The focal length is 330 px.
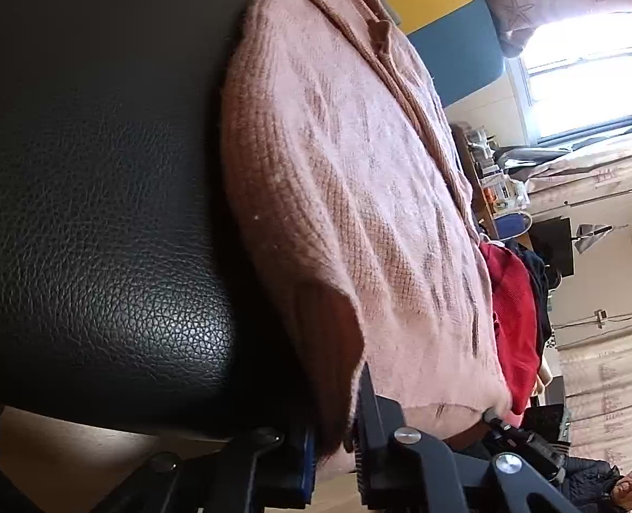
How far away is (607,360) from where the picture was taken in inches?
82.12

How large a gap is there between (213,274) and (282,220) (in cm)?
2.7

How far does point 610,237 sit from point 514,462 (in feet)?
11.759

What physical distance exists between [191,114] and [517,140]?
1993 mm

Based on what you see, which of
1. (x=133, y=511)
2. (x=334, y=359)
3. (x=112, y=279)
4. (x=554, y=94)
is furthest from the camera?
(x=554, y=94)

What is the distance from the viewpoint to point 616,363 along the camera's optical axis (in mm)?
2018

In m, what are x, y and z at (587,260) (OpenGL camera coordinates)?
(2.603, 0.022, -2.413)

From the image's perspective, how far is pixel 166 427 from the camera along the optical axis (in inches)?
3.23

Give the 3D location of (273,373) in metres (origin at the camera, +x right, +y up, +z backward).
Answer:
(-0.014, -0.039, -0.106)

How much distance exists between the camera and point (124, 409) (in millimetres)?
72

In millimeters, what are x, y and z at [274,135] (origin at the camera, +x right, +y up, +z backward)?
(-14, 40, -106)

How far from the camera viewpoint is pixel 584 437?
1952mm

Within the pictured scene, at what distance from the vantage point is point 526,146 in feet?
5.277

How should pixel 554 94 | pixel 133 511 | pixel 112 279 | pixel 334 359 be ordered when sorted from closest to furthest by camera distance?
pixel 133 511
pixel 112 279
pixel 334 359
pixel 554 94

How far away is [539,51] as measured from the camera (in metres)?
1.105

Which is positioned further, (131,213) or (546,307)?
(546,307)

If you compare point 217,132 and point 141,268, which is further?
point 217,132

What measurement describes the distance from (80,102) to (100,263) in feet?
0.164

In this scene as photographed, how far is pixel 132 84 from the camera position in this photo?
8.8cm

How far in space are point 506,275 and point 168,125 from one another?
0.694m

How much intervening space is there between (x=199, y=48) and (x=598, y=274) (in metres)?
3.556

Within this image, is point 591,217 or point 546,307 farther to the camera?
point 591,217

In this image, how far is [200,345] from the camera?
0.292 ft
